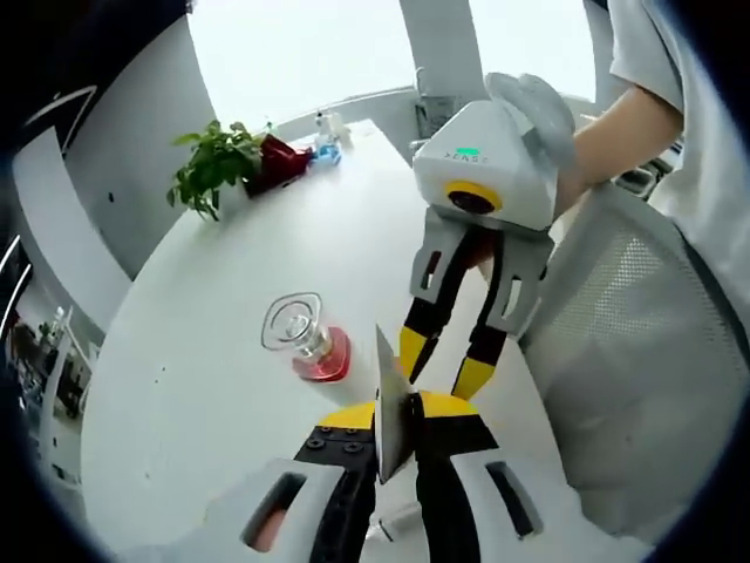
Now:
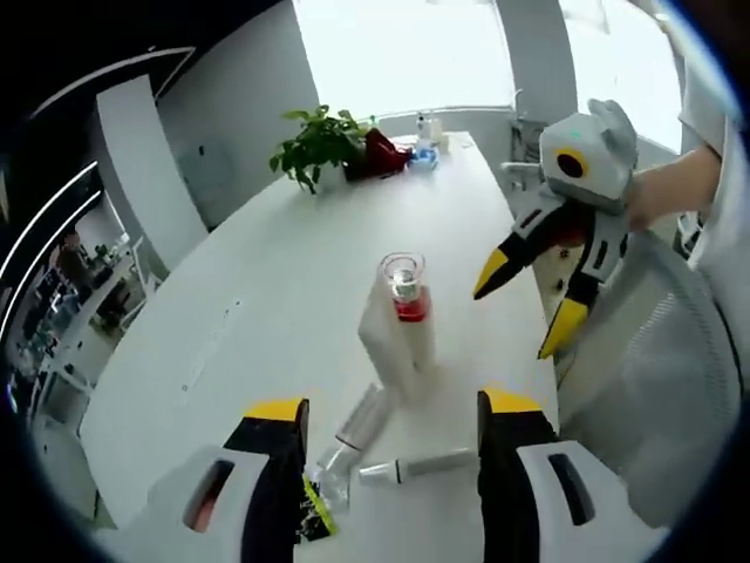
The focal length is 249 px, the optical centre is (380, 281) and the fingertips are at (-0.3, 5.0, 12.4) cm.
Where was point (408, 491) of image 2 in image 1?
[404, 546]
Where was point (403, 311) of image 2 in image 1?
[315, 373]
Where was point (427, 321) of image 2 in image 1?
[348, 376]
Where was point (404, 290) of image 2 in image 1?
[310, 347]
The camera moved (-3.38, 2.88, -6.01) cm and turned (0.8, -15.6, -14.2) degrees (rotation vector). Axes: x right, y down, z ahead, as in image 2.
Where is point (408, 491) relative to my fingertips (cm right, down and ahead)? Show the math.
Same point in image 1: (404, 546)
Lens distortion: too large to triangulate
Depth ≈ 19.2 cm
Right of the camera ≈ 3.0 cm
Down from the camera ≈ 22.3 cm
From the fingertips = (right, down, depth) − fingertips = (3.0, 22.3, 19.2) − (-0.3, 5.0, 12.4) = (3.3, 17.3, 6.8) cm
Is that point where the fingertips would close? no
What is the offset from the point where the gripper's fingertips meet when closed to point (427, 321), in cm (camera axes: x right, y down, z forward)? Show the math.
Same point in image 1: (348, 376)
Lens distortion: small
With the camera's turn undone = (348, 376) rotated by (-0.8, 15.6, 14.2) degrees = (393, 377)
Disparity in y = 377 − 321 = 56 px
Pixels from centre = 377 − 281 = 96 px
Depth = (focal length × move down − pixels from centre × move ahead) / disparity = (249 × 2.88 − 96 × (-6.01)) / 56 = (717.12 − (-576.96)) / 56 = 1294.08 / 56 = 23.1 cm
Right of the camera = (x − centre x) × depth / focal length = (427 − 380) × 23.1 / 249 = 4.4 cm
Down from the camera = (y − centre y) × depth / focal length = (321 − 281) × 23.1 / 249 = 3.7 cm
From the fingertips = (right, down, depth) − fingertips = (4.4, 3.7, 23.1) − (-0.3, 5.0, 12.4) = (4.7, -1.3, 10.7) cm
Is that point where the fingertips would close? no
